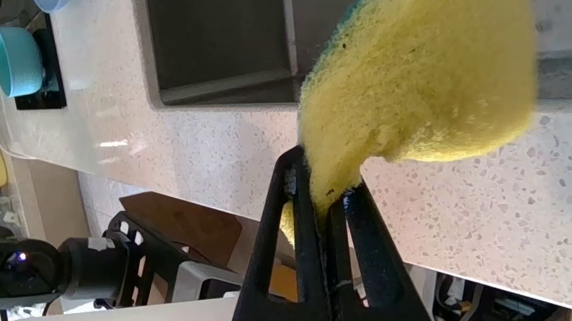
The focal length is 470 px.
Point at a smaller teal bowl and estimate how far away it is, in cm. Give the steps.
Pixel: (11, 42)
Edges: (10, 27), (23, 95)
Span in pixels = √((23 − 10)² + (95 − 27)²) = 69 px
True span ≈ 11.6 cm
Depth = focal length × true span ÷ span in pixels = 470 × 11.6 ÷ 69 = 79.0 cm
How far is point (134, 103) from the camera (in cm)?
55.8
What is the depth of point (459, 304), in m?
1.082
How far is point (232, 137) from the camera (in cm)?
43.5
